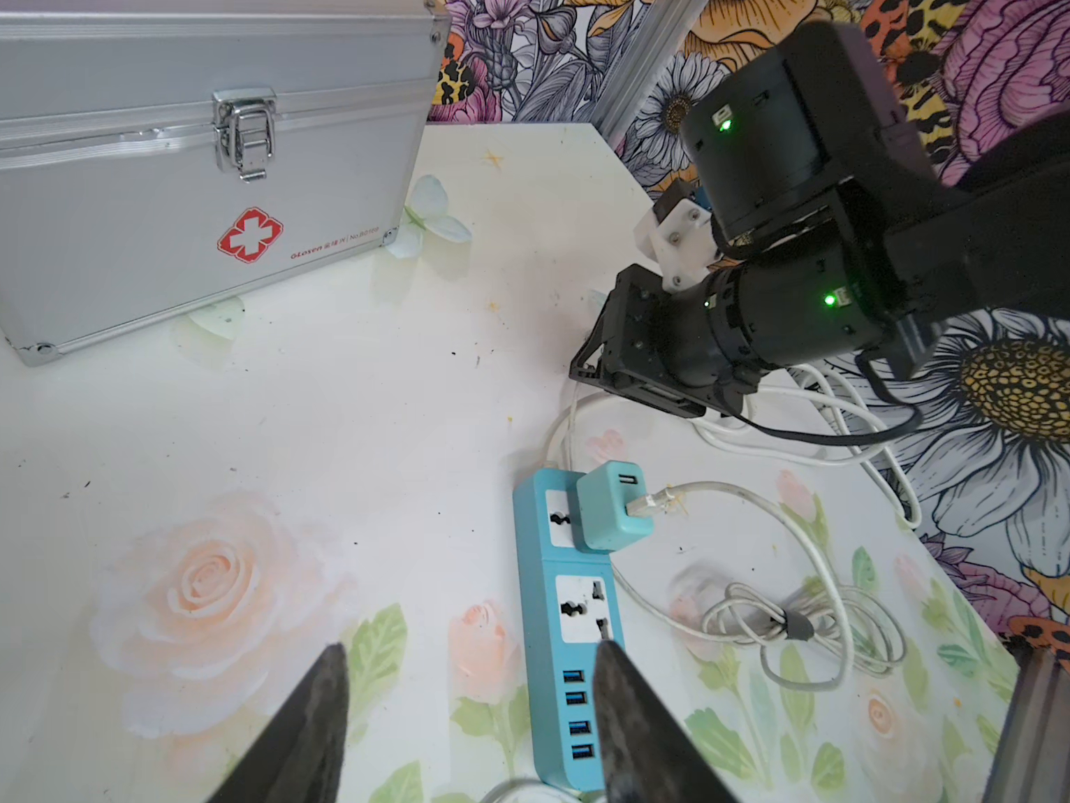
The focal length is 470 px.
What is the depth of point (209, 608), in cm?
23.8
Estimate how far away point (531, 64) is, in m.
0.54
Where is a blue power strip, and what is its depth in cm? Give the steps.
Pixel: (568, 592)
Edge pixels: (524, 633), (620, 625)
Size in pixels = √((620 − 524)² + (633 − 625)²) = 96 px
Physical size ≈ 5.7 cm
Distance from the camera = focal length × physical size / size in pixels = 470 × 5.7 / 96 = 27.9 cm
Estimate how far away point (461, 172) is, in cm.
48.0
